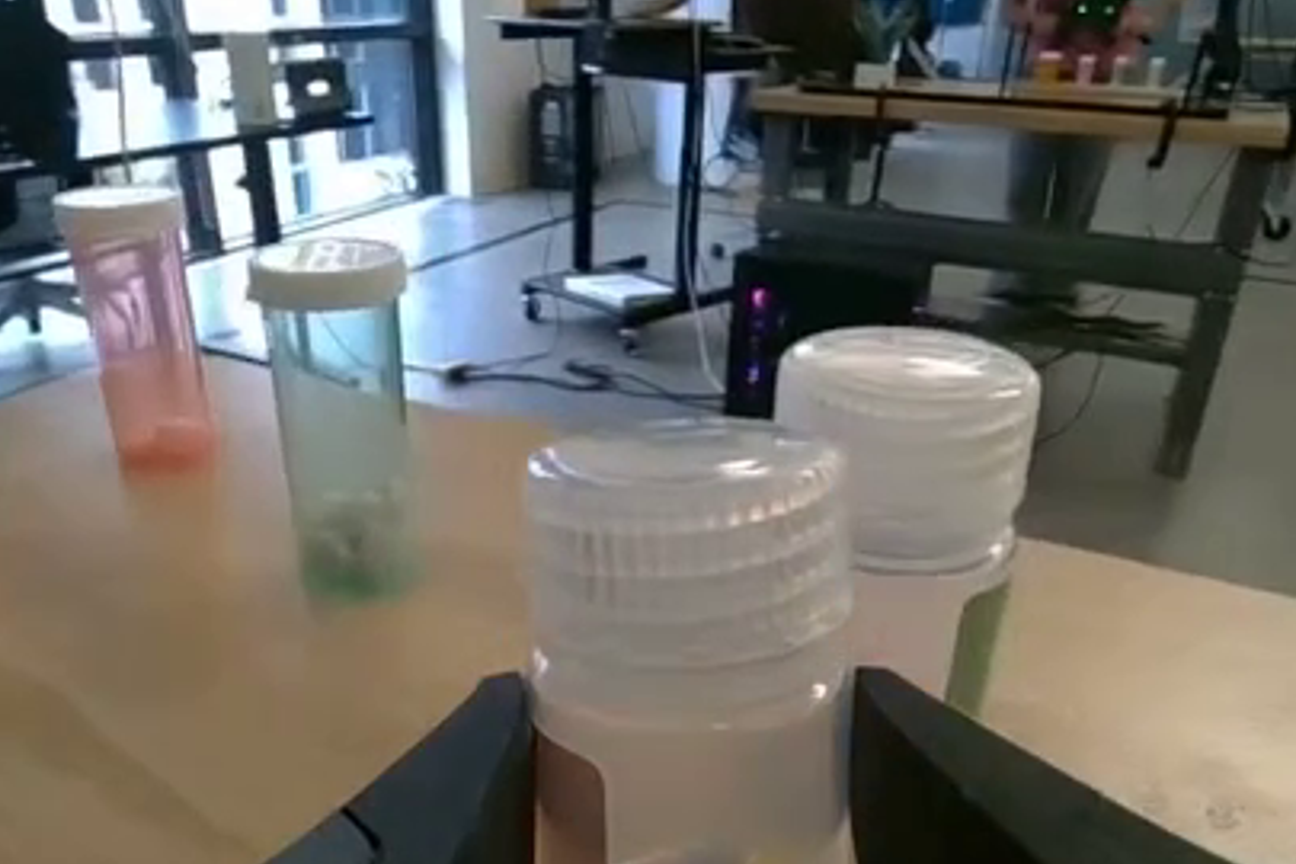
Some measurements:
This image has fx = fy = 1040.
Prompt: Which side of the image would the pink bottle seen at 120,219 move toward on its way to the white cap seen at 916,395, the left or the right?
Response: Right

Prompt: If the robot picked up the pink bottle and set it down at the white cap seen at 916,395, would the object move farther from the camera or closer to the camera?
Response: Closer

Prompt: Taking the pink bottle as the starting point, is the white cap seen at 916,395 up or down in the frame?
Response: Down

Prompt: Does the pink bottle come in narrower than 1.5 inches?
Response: Yes

